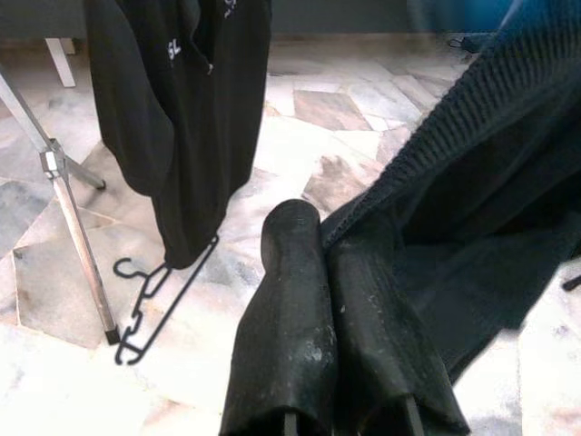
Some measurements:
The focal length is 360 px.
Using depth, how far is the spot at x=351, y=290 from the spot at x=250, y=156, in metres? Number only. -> 0.84
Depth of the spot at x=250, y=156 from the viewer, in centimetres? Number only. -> 87
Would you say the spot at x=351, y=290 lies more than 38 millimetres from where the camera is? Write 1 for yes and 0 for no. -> 1
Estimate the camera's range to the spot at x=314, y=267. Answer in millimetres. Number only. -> 68
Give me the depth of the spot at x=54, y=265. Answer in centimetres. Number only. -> 79
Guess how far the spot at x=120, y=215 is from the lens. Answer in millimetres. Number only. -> 891
